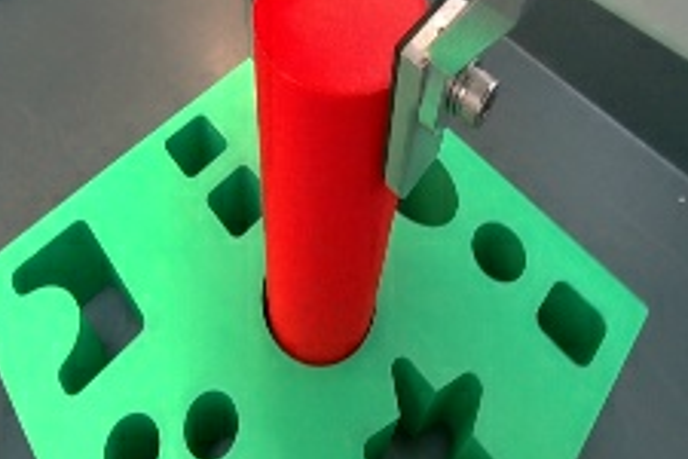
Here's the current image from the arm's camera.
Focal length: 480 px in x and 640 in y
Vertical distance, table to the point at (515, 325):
5 centimeters
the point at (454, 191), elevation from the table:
5 centimeters
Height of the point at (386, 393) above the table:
5 centimeters
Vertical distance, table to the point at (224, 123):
5 centimeters
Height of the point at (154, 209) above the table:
5 centimeters
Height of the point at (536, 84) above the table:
0 centimeters
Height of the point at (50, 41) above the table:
0 centimeters
